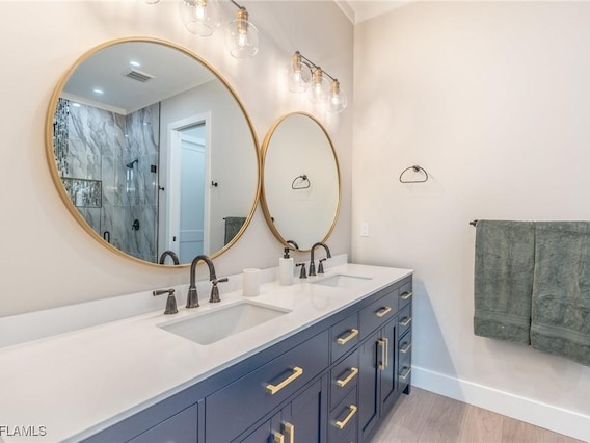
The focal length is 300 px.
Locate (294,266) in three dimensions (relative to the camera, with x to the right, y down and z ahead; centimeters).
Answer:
(0, 27, 181)

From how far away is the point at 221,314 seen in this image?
4.06 ft

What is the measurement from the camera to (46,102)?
93cm

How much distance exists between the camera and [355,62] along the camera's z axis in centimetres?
249

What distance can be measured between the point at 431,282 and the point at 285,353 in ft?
5.07

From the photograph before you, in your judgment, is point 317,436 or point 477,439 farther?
point 477,439

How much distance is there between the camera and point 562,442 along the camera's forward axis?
159cm

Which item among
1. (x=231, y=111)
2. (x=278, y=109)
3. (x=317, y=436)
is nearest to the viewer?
(x=317, y=436)

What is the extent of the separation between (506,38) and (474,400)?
2.34 m

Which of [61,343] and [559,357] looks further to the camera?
[559,357]

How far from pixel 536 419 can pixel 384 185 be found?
68.3 inches

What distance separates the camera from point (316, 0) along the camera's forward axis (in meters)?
2.06

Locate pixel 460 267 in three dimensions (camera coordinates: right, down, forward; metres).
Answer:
(1.13, 0.31, 1.99)

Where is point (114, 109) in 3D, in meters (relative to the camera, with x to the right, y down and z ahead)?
(-0.64, -0.40, 1.09)

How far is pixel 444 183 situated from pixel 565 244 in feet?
2.47

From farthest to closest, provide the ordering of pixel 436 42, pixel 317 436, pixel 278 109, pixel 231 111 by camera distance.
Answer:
pixel 436 42 → pixel 278 109 → pixel 231 111 → pixel 317 436

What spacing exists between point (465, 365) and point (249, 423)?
1766mm

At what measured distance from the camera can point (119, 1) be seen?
3.54 ft

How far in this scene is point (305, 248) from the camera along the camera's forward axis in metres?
1.96

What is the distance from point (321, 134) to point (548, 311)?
173cm

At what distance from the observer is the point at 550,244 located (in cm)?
161

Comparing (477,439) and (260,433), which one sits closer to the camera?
(260,433)

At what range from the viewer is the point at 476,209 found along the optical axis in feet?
6.31
